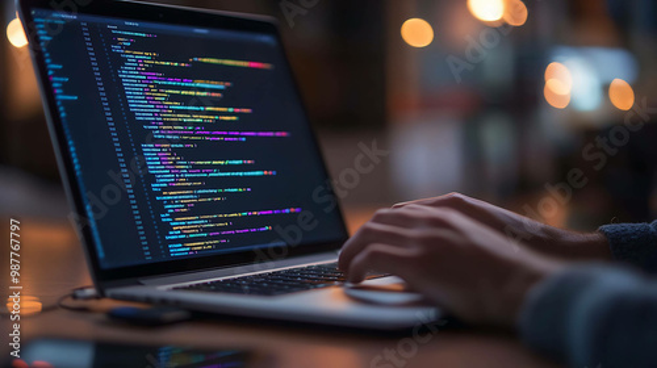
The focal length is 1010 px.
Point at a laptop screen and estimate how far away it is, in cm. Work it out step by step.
Position in the image: (184, 138)
Edges: (32, 17), (334, 241)
Apparent span = √((334 - 32)² + (241 - 17)²) = 376 px
Physical span ≈ 36.5 cm
Depth = focal length · physical span / apparent span = 1010 · 36.5 / 376 = 98.0 cm
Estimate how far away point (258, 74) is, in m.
1.11
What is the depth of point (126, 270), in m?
0.89
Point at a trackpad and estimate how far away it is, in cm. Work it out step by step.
Position in the image: (384, 295)
Edges: (344, 291), (426, 300)
Apparent span = √((426 - 344)² + (300 - 291)²) = 82 px
Physical span ≈ 6.6 cm
Depth = focal length · physical span / apparent span = 1010 · 6.6 / 82 = 81.3 cm
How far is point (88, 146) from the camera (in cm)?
90.1
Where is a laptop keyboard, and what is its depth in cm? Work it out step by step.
Position in the image: (276, 281)
Edges: (176, 289), (381, 276)
Apparent span = √((381 - 176)² + (289 - 276)²) = 205 px
Physical span ≈ 18.0 cm
Depth = focal length · physical span / apparent span = 1010 · 18.0 / 205 = 88.7 cm
